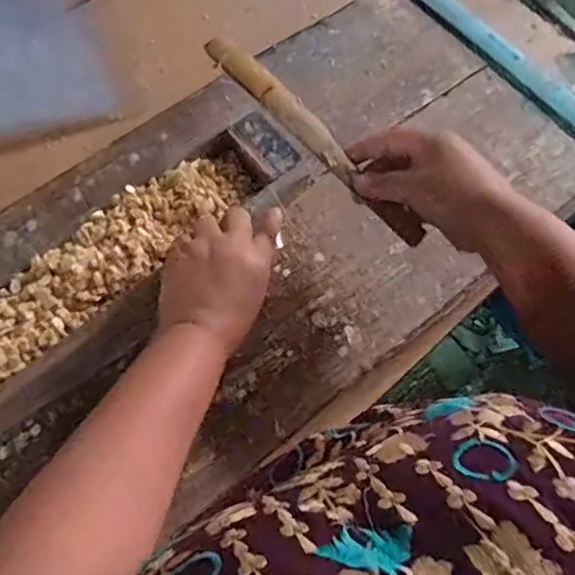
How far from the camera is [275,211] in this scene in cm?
47.6

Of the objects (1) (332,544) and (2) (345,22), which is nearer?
(1) (332,544)

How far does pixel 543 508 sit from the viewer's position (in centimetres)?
21.9

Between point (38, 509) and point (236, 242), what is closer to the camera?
point (38, 509)

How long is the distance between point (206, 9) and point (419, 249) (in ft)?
1.273

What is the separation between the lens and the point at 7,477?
17.04 inches

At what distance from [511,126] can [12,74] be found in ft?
1.723

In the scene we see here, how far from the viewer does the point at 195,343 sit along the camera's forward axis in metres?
0.389

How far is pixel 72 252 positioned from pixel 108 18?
34.6cm

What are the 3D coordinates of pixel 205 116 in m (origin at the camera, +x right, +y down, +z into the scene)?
(-0.077, -0.160, 0.534)

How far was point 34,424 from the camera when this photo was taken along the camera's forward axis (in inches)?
17.41

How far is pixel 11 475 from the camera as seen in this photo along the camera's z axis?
0.434m

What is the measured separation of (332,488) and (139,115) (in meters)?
0.472

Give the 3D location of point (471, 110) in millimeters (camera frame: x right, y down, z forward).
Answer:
(181, -177, 586)

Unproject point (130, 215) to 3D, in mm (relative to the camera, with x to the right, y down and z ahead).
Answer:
(-126, -58, 459)

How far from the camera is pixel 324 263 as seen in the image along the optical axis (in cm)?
51.3

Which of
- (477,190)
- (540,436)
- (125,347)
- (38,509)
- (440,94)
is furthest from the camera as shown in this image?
(440,94)

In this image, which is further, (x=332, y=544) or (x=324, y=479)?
(x=324, y=479)

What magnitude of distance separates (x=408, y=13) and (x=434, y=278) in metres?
0.307

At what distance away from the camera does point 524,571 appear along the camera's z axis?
202mm

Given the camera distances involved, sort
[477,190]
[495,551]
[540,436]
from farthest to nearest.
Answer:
[477,190]
[540,436]
[495,551]

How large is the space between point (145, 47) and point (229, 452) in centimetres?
45.3

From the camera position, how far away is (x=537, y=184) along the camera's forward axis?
22.28 inches
